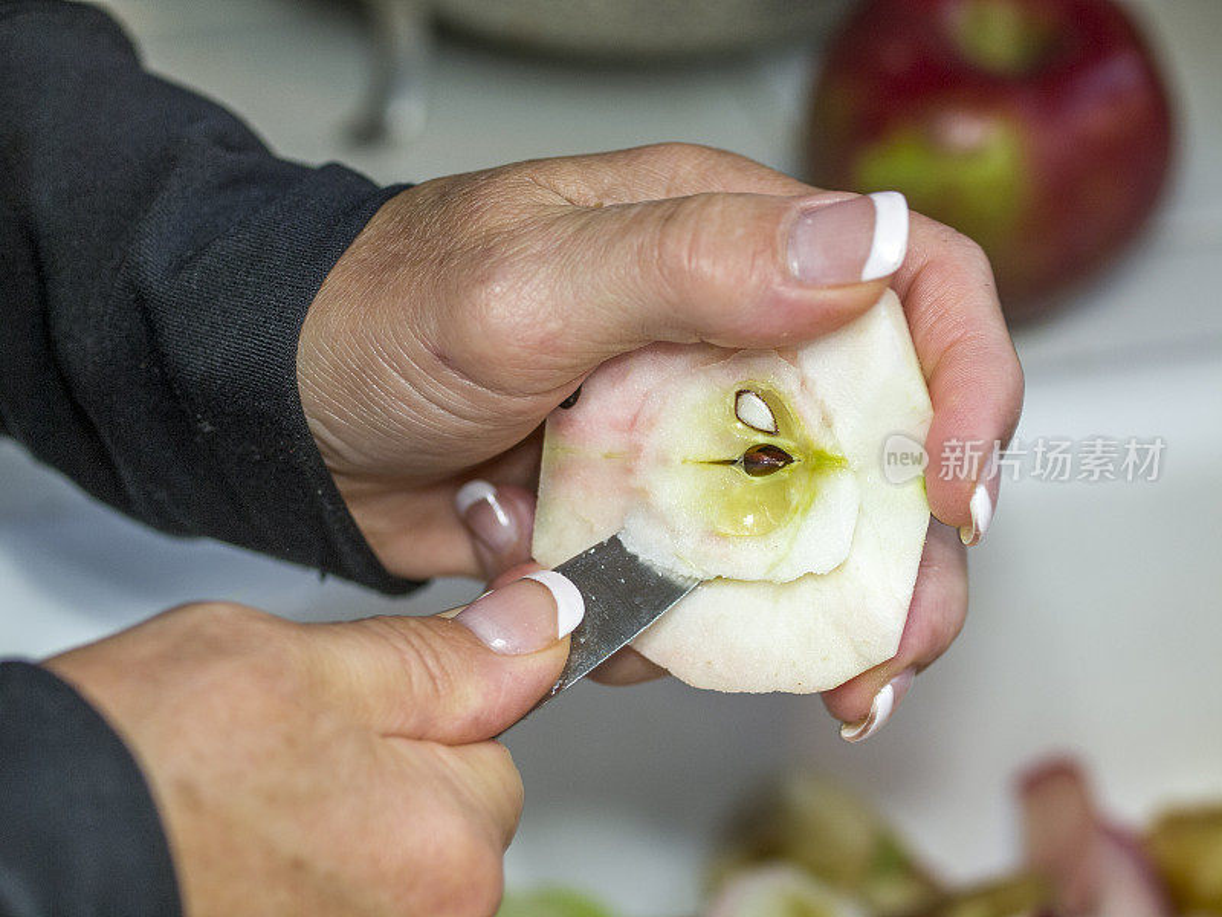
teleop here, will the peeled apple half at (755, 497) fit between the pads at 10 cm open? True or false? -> true
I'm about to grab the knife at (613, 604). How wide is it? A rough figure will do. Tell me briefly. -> It measures about 2 cm.
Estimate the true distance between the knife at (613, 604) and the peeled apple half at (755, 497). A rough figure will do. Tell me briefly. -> The distance is about 3 cm.
